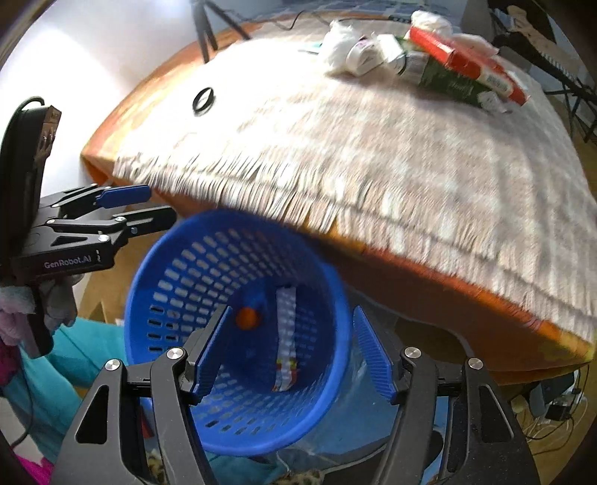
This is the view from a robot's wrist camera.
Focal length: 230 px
For the log: distance between the spot at pixel [478, 279] and the spot at pixel [259, 357] in m? No need to be exact. Answer in JSON.
Answer: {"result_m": 0.38}
For the log: distance between the spot at pixel [322, 212] and the spot at pixel [225, 123] in m? No need to be exact. Answer in JSON.
Answer: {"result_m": 0.15}
For the log: distance between the spot at pixel [419, 114] and the spot at pixel [438, 176] in m? No need to be exact. Answer in JSON.
Answer: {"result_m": 0.07}
Please report the distance between the lens and the spot at pixel [419, 114]. In m, please. No need to be exact. Answer in JSON.
Answer: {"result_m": 0.15}
distance camera the spot at pixel [478, 279]
In m, please. No need to be exact. Answer in JSON.
Answer: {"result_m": 0.11}
